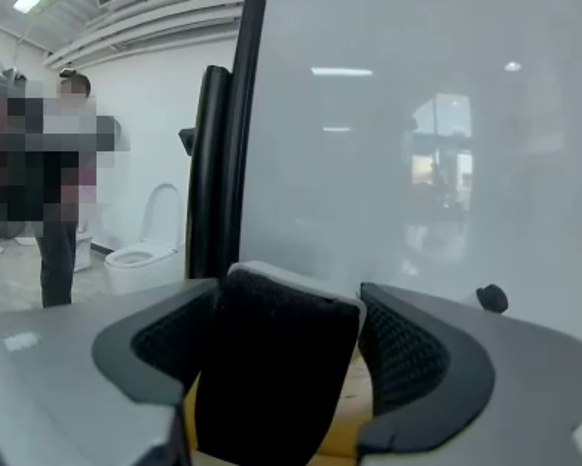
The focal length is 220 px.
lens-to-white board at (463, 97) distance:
12 cm
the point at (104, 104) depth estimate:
222 cm
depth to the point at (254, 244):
17 cm
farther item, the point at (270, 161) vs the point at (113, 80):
the point at (113, 80)
